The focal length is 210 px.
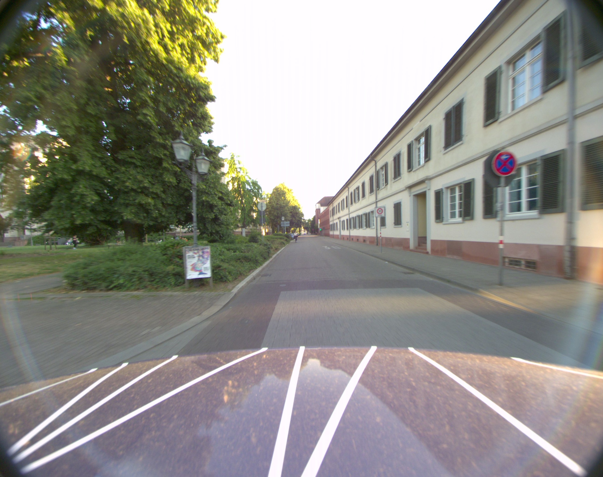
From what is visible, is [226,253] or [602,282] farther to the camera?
[226,253]

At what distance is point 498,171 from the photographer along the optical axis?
5037 millimetres

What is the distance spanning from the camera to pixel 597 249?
15.9ft

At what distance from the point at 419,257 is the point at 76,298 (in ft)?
44.3

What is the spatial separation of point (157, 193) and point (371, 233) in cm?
1766

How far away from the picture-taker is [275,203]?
51107 mm

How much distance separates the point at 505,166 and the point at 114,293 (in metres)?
10.4

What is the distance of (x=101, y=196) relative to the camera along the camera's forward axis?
1029cm

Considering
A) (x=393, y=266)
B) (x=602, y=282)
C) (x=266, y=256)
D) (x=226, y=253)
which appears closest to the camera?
(x=602, y=282)

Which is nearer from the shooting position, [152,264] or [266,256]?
[152,264]

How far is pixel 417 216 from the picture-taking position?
1296 cm

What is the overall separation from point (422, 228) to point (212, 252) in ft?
40.0

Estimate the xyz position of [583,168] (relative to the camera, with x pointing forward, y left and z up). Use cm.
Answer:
(498, -660, 169)

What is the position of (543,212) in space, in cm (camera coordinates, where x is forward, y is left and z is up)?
(586, -665, 79)

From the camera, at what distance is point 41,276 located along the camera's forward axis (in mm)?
8207

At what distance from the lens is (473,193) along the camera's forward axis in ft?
27.2

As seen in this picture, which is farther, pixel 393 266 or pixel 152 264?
pixel 393 266

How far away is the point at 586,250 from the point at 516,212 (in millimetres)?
2550

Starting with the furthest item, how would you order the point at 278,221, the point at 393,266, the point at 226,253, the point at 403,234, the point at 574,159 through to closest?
the point at 278,221
the point at 403,234
the point at 226,253
the point at 393,266
the point at 574,159

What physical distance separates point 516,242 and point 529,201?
1611 millimetres

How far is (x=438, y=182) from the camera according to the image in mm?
10503

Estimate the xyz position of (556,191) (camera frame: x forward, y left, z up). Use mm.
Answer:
(5545, -6648, 1286)

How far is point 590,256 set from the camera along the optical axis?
4.97 meters
